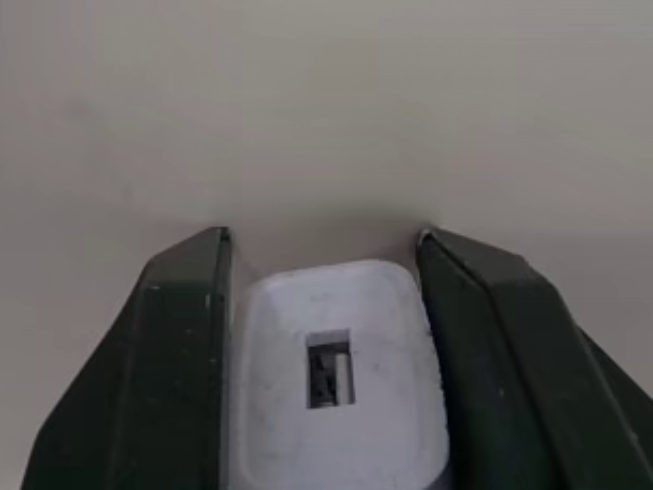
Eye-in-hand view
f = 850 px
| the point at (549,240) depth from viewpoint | 0.11 m |
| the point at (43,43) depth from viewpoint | 0.09 m |
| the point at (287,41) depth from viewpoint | 0.09 m |
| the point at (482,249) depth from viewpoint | 0.09 m |
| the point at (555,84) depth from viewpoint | 0.10 m |
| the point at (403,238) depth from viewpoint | 0.11 m |
